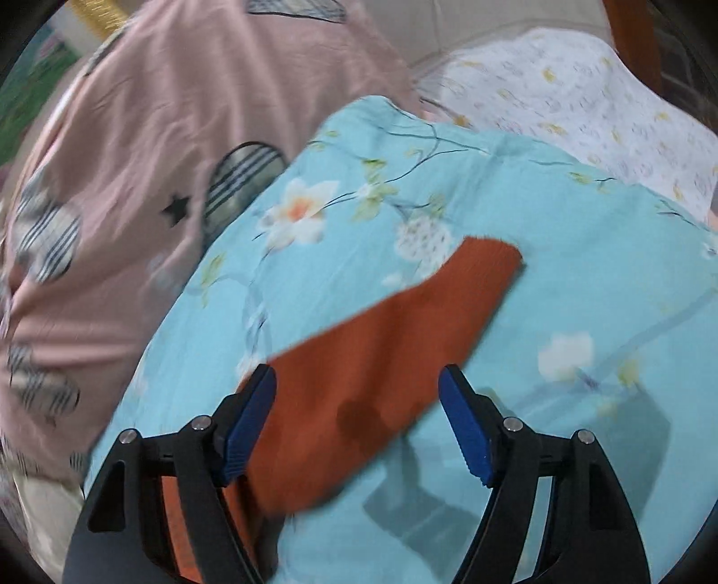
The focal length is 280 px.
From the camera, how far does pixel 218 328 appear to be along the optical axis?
27.3cm

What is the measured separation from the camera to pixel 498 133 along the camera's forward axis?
213mm

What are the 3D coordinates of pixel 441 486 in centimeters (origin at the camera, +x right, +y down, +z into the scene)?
(4.5, 10.2, 11.7)

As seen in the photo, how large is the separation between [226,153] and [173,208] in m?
0.10

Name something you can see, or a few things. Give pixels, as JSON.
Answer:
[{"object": "white floral fabric", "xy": [583, 99]}]

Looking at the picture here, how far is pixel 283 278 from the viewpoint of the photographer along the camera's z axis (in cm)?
25.1

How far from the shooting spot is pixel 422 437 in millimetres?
138

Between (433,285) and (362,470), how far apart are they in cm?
12.4

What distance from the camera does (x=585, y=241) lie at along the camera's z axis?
0.12 metres

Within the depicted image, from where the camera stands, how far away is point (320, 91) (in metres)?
0.32

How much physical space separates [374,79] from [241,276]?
0.35 metres

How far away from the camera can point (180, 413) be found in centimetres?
25.8

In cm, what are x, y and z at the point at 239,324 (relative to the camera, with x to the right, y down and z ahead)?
(-11.7, 2.9, 25.7)

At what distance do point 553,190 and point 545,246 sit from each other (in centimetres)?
5.3

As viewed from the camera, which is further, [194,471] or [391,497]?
[391,497]

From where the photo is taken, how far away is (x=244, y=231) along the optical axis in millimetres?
321

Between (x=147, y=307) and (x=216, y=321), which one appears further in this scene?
(x=147, y=307)

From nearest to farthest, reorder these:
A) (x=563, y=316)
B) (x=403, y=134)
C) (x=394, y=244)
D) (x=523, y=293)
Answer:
1. (x=563, y=316)
2. (x=523, y=293)
3. (x=394, y=244)
4. (x=403, y=134)
